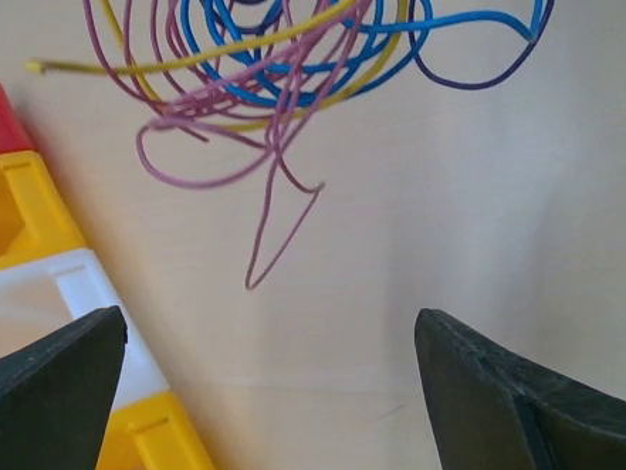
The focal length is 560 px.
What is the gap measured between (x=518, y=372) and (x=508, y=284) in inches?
6.05

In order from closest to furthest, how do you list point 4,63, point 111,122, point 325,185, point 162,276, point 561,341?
1. point 561,341
2. point 325,185
3. point 162,276
4. point 111,122
5. point 4,63

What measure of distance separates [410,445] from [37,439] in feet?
0.603

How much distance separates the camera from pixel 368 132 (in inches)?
11.92

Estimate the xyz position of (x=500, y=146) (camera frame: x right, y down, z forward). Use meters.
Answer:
(0.087, -0.041, 0.263)

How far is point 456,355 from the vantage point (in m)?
0.118

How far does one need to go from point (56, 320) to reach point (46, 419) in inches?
11.30

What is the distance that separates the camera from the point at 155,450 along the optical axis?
10.34 inches

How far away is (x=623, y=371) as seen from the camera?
0.699ft

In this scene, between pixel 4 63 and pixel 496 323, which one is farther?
pixel 4 63

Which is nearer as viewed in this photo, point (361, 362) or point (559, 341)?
point (559, 341)

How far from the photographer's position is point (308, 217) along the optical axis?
307 millimetres

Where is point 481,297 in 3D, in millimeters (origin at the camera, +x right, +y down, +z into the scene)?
(75, 28, 248)

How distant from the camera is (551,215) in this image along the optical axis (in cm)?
24.3

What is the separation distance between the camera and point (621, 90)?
0.244 meters

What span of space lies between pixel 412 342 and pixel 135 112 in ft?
0.903

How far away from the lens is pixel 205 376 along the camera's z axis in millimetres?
312

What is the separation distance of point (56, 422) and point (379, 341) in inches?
7.13

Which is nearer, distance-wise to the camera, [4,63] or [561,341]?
[561,341]

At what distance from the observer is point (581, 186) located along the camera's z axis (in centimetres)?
24.0

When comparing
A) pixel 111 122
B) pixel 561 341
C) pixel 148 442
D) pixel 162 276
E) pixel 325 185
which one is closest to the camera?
pixel 561 341

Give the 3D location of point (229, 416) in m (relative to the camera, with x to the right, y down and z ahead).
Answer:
(-0.046, 0.099, 0.297)

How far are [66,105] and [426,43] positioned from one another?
1.037 feet
